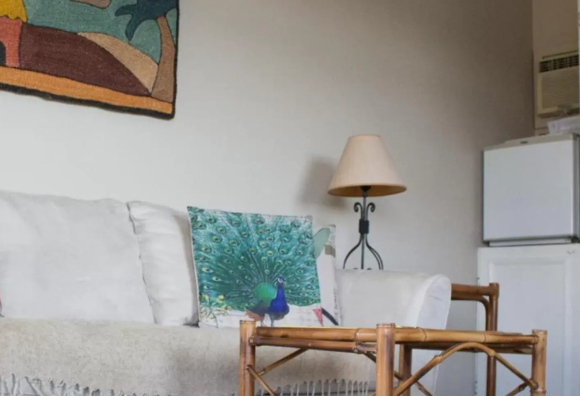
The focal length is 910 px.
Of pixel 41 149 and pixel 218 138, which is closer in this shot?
pixel 41 149

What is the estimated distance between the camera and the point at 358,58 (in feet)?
13.5

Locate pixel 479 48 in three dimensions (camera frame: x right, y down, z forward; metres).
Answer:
(0.96, -0.76, 4.78)

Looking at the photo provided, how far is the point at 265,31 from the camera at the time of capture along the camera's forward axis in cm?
370

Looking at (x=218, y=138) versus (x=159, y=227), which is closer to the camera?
(x=159, y=227)

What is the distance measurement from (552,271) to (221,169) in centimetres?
168

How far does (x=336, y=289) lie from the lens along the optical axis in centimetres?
303

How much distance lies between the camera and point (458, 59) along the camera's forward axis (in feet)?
15.2

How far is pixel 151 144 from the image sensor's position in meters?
3.24

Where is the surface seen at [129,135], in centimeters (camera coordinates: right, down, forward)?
(-56, -22, 317)

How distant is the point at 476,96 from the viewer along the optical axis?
4.73m

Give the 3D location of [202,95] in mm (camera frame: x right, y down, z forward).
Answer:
(-329, -386, 3428)

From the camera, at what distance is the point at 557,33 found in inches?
198

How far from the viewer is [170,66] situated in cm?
328

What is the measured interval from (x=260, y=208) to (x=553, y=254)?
4.77 feet

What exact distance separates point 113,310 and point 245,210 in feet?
3.64

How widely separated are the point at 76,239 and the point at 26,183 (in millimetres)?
446

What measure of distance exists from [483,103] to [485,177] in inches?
16.0

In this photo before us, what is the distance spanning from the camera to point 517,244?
175 inches

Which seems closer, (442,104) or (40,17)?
(40,17)

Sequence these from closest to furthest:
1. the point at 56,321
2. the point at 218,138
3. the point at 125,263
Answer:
the point at 56,321 < the point at 125,263 < the point at 218,138

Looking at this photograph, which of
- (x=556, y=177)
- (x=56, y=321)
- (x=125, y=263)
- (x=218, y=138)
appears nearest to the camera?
(x=56, y=321)

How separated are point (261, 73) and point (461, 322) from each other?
1601mm
